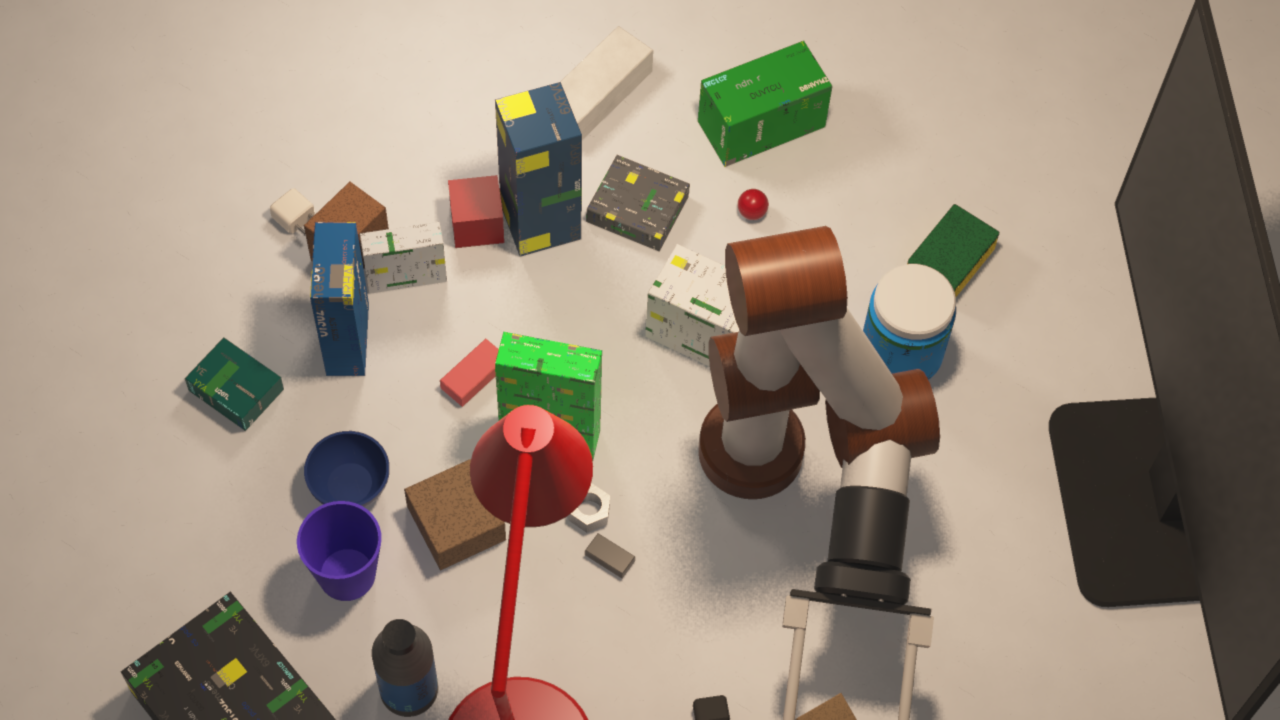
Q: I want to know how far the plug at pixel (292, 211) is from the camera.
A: Estimated at 235 cm.
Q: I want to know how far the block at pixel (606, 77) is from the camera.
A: Estimated at 242 cm.
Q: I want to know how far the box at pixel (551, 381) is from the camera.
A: Estimated at 211 cm.
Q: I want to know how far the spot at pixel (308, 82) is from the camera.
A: Estimated at 246 cm.
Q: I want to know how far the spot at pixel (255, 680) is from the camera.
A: Estimated at 207 cm.
